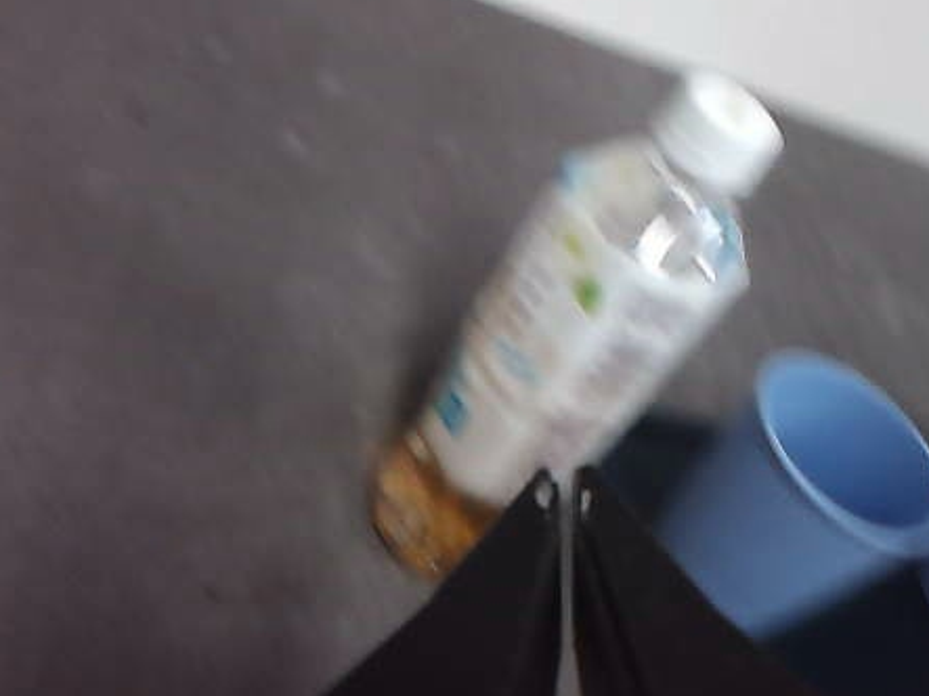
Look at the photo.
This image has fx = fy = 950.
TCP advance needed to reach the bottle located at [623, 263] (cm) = 14.8
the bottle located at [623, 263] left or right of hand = right
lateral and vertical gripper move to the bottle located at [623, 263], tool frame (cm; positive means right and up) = 1.5, -2.2
